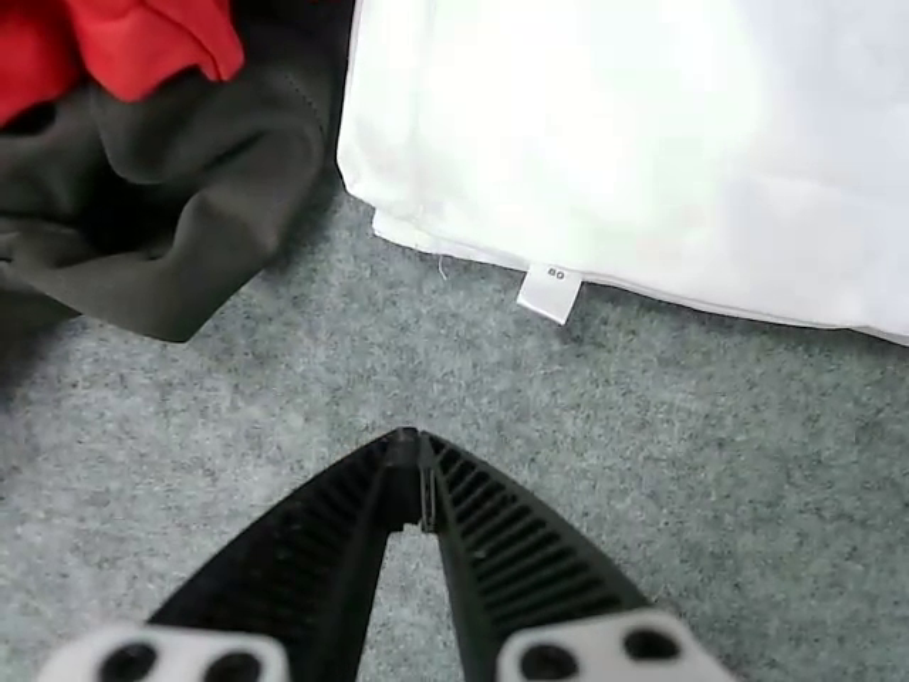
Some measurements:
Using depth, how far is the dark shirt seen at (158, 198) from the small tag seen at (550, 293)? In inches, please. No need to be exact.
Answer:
It comes to 4 in.
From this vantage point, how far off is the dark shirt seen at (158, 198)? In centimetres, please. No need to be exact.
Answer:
That's 18 cm.
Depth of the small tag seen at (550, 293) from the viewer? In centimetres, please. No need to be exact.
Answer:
Its depth is about 19 cm.
